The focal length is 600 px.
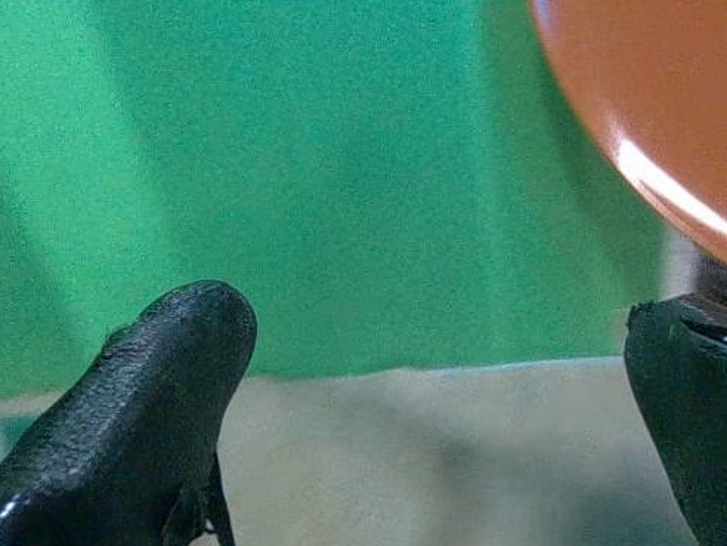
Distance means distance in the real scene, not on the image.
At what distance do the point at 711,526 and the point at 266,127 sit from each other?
254 mm

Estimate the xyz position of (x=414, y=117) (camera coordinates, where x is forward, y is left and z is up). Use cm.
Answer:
(27.8, -2.4, 7.2)

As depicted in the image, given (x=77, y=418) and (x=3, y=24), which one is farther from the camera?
(x=3, y=24)

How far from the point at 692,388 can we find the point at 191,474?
0.217 feet

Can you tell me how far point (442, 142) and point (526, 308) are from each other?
101mm

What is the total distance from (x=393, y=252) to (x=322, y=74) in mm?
94

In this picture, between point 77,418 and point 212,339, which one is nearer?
point 77,418

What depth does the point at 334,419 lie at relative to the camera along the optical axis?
1.098 ft

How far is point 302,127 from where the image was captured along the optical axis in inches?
11.31

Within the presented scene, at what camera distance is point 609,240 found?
293 mm

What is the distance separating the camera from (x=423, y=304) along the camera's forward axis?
0.323 metres

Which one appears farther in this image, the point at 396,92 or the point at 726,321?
the point at 396,92

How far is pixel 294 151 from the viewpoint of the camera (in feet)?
0.960

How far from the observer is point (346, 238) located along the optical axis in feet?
1.019

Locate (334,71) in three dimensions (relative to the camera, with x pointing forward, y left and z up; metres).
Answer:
(0.273, 0.013, 0.091)

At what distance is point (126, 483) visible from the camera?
6.3cm

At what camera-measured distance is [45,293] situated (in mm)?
352
